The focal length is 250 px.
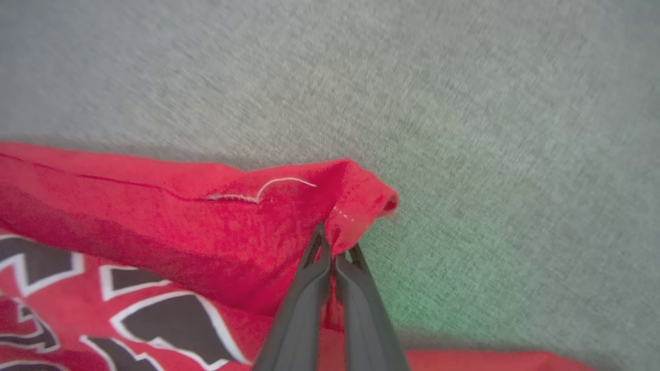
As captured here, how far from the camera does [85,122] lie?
109 mm

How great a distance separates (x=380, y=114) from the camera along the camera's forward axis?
0.104m

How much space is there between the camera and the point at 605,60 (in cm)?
10.6

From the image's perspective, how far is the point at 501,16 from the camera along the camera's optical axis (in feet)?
0.351

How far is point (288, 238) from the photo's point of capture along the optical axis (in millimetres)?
95

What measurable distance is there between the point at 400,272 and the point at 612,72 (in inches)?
5.10

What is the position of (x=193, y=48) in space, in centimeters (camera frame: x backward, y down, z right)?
(-10.7, -5.9, -5.8)

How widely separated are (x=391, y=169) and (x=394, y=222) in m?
0.021

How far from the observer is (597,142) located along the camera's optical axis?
104 mm

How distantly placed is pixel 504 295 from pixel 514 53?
0.101 m

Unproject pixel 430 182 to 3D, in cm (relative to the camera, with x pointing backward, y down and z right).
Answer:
(-10.3, -0.1, 4.1)

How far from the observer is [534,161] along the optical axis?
0.338ft

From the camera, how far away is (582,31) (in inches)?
4.21

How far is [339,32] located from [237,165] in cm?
7.0

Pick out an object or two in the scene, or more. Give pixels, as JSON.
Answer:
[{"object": "garment", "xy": [355, 206]}]
